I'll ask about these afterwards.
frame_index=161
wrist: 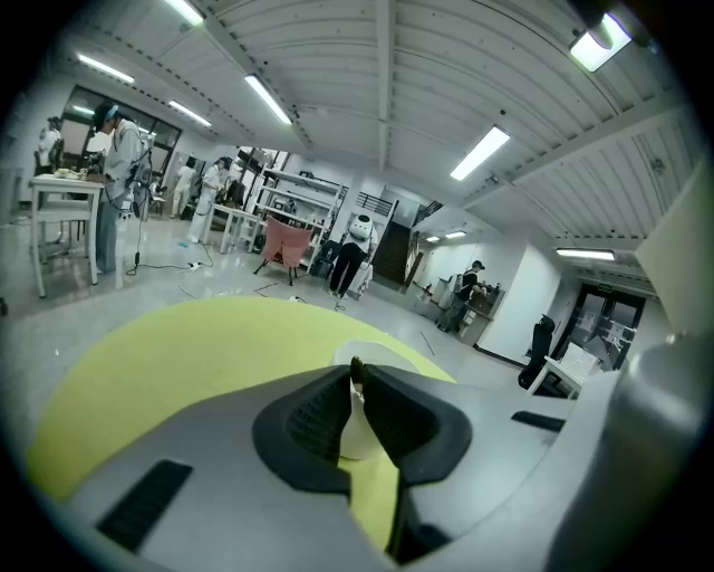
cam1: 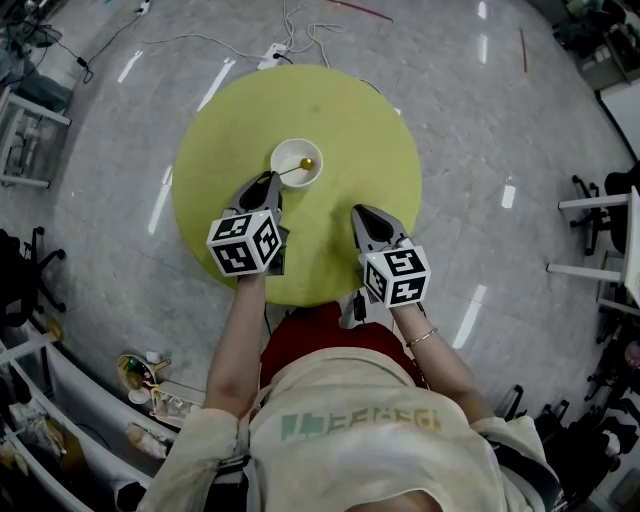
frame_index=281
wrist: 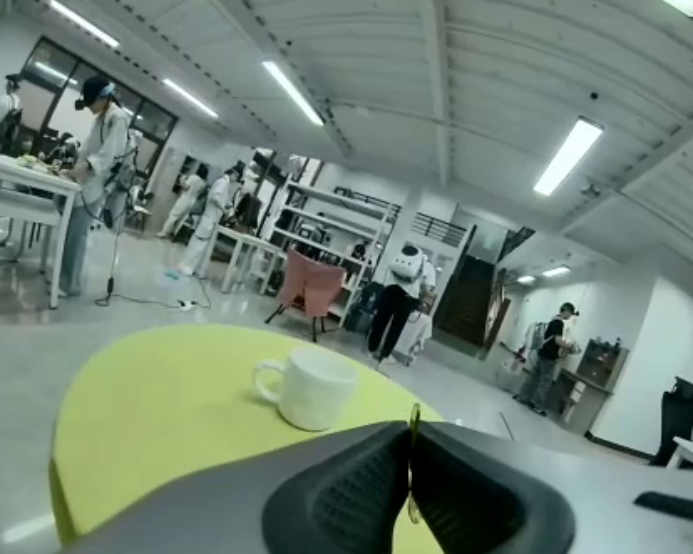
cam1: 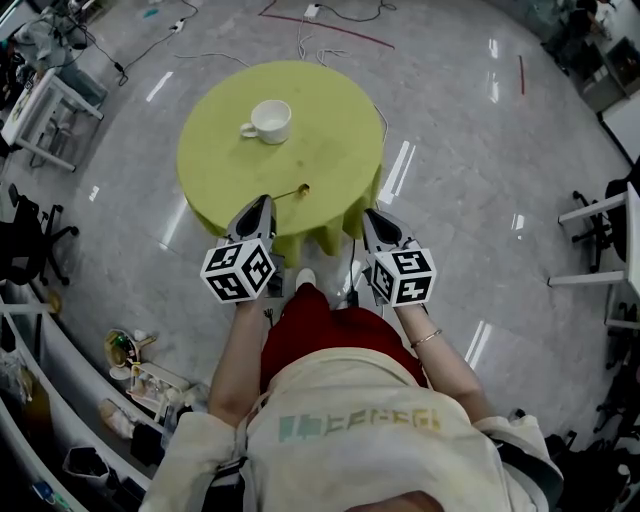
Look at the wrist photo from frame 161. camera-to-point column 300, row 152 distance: 3.77 m.
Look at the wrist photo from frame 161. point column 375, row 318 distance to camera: 2.73 m.
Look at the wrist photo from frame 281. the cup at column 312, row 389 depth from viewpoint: 0.32 m.
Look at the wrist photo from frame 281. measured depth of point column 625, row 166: 1.57 m.
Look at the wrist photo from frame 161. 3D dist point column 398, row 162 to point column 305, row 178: 2.16 m.
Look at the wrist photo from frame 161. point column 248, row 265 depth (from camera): 2.62 m.
